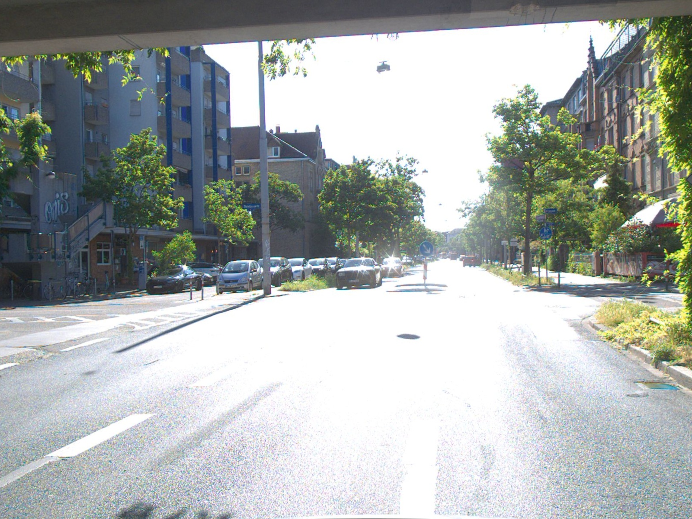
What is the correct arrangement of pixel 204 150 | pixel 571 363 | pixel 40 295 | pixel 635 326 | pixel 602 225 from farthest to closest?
pixel 204 150, pixel 602 225, pixel 40 295, pixel 635 326, pixel 571 363

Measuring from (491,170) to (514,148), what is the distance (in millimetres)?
2968

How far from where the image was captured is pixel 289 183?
76335 millimetres

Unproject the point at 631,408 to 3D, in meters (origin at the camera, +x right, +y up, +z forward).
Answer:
(2.87, -1.43, 6.95)

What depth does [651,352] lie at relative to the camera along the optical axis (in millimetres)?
10715

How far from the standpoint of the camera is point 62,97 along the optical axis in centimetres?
5548

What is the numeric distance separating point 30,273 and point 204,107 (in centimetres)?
3770

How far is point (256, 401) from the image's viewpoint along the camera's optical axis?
292 inches

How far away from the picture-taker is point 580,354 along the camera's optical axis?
35.5 ft

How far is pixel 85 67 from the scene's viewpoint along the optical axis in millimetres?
11234

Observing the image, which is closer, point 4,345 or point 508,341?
point 508,341

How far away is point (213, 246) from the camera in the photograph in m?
72.8

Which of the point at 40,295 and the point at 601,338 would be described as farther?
the point at 40,295

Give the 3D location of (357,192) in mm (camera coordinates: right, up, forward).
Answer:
(872, 4652, 50678)

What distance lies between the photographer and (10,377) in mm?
10092

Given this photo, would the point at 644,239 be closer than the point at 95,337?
No

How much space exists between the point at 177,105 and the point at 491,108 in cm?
3612

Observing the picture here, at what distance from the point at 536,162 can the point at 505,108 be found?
13.6ft

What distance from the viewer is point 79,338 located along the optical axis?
1478 centimetres

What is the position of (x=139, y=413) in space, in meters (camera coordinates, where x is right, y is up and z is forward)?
(-2.09, -1.49, 7.17)

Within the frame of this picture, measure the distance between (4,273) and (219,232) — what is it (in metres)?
23.7

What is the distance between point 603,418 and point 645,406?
0.75 meters

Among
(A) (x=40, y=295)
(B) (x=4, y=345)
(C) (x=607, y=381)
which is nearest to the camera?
(C) (x=607, y=381)
